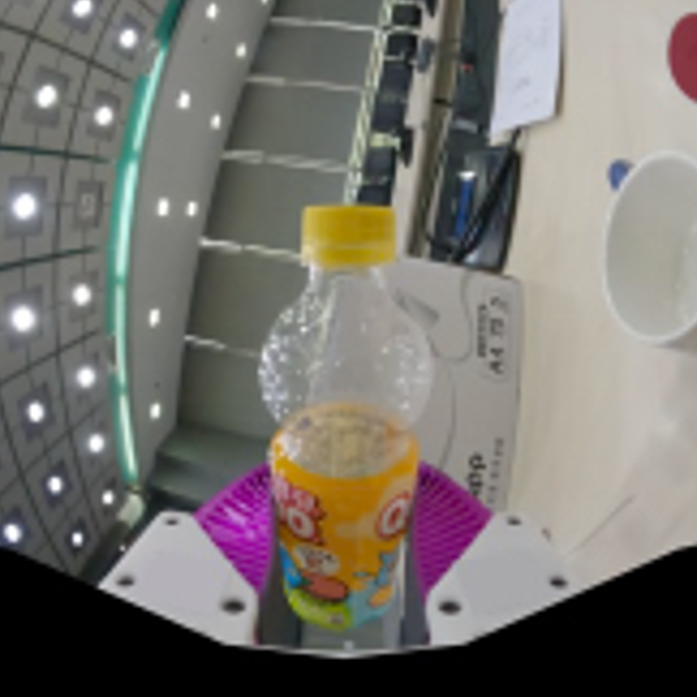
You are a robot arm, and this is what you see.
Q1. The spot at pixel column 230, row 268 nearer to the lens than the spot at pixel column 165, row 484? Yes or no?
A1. No.

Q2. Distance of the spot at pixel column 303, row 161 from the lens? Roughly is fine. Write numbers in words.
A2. Four hundred seventy-seven centimetres.

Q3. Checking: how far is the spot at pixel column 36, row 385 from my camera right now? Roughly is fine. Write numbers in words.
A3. One hundred ninety-nine centimetres.

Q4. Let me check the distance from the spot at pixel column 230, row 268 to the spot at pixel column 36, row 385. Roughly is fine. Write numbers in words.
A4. Three hundred thirty-four centimetres.

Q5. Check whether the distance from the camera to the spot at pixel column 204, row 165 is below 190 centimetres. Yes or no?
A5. No.

